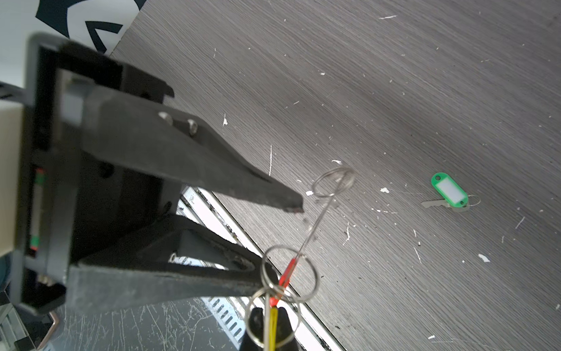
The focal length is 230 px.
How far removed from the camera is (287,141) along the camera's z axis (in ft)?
1.232

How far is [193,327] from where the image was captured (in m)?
0.367

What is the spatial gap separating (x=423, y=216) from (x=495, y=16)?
10.44 inches

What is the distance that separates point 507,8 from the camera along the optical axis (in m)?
0.329

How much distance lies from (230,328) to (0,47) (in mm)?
638

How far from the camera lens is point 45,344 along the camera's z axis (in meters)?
0.435

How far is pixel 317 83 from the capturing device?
1.233ft

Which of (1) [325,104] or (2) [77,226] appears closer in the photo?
(2) [77,226]

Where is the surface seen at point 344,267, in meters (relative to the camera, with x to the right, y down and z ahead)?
(0.092, 0.126, 0.331)

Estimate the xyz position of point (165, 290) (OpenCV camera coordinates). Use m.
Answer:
(-0.044, 0.042, 0.084)

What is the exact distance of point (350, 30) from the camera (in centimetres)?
37.4

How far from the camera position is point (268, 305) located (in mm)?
85

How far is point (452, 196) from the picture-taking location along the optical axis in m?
0.309

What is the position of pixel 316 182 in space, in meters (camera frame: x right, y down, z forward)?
(0.054, 0.011, 0.356)

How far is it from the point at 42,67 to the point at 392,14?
423mm

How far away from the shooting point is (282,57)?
0.396 meters

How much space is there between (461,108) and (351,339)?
331 millimetres

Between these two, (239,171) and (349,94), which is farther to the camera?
(349,94)

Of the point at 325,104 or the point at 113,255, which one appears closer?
the point at 113,255

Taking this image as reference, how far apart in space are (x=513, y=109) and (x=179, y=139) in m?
0.408

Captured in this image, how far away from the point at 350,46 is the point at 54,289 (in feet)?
1.366
